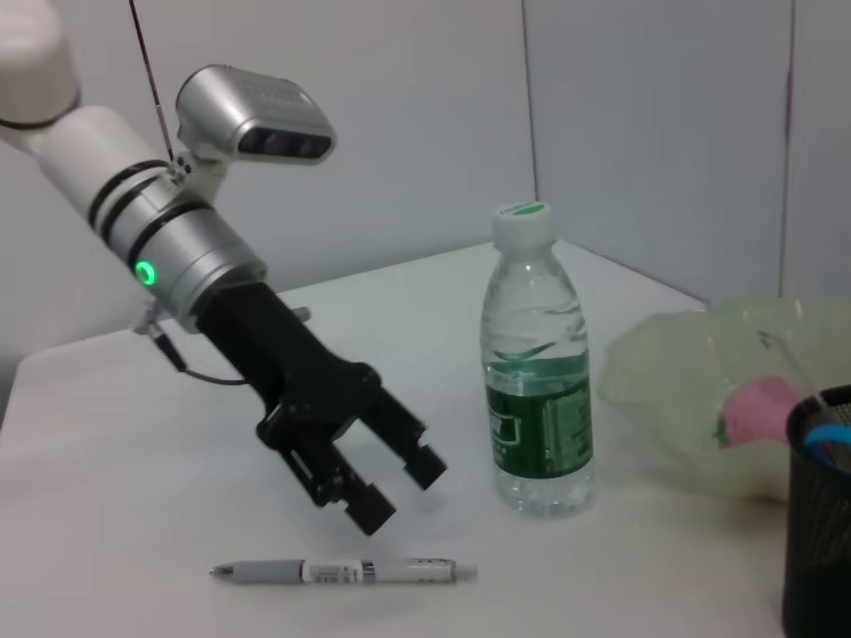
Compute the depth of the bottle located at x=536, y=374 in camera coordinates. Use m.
0.428m
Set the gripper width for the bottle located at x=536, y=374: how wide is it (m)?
0.057m
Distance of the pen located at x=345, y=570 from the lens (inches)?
17.2in
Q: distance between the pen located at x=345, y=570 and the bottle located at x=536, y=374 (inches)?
5.8in
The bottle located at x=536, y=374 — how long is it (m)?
0.179m
